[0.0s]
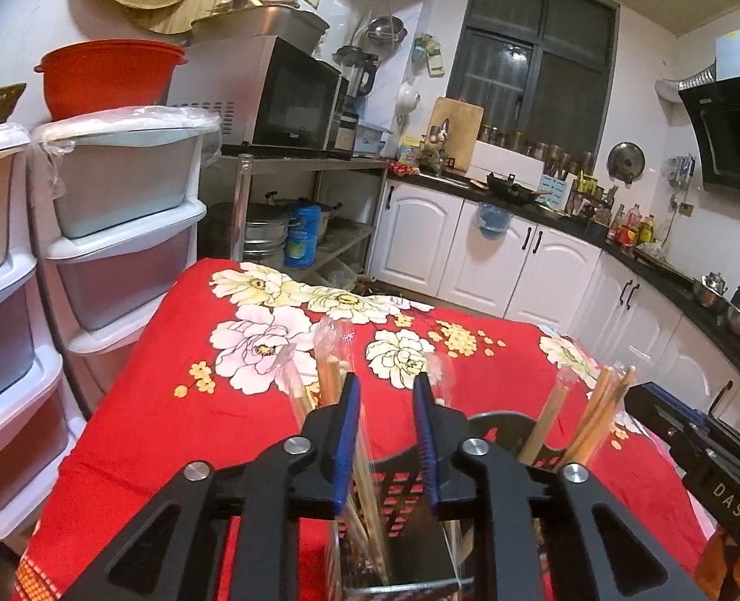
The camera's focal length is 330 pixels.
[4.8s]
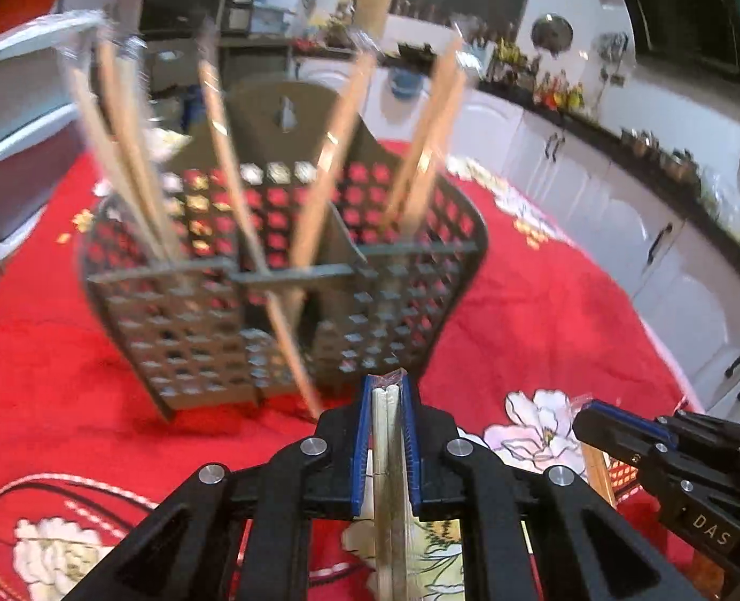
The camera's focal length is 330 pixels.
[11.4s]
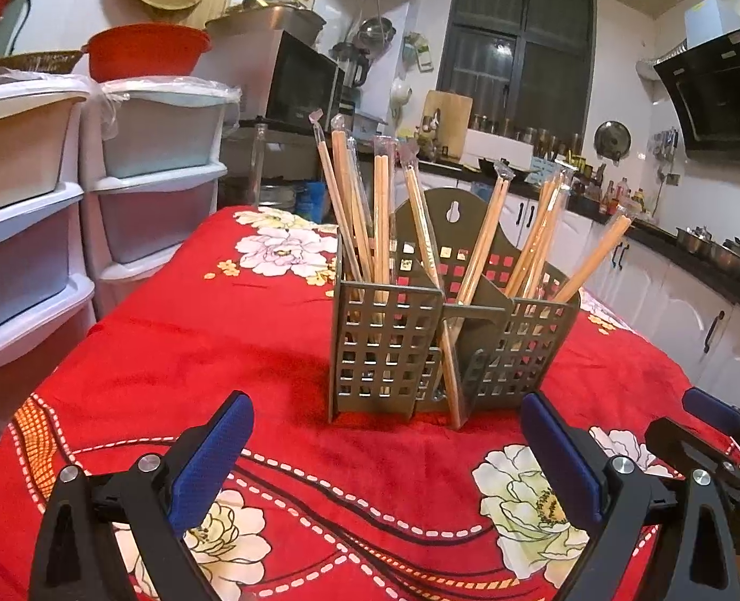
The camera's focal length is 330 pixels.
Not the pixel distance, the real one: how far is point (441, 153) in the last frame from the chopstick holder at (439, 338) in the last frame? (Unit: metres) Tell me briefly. approx 2.172m
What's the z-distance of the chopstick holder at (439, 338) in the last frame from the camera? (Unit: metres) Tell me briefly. Close to 0.218m.
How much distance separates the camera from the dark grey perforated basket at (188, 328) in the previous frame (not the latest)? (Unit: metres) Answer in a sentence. The dark grey perforated basket at (188, 328) in the previous frame (not the latest) sits about 0.128m away.
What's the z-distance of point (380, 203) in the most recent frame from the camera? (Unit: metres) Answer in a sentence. It's 0.239m away.
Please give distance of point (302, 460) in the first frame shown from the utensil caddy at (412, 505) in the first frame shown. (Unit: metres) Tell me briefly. Around 0.162m.
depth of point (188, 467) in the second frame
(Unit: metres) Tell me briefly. Roughly 0.143m.
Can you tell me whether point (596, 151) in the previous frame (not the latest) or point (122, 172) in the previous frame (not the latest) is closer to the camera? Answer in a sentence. Pretty sure it's point (122, 172) in the previous frame (not the latest).
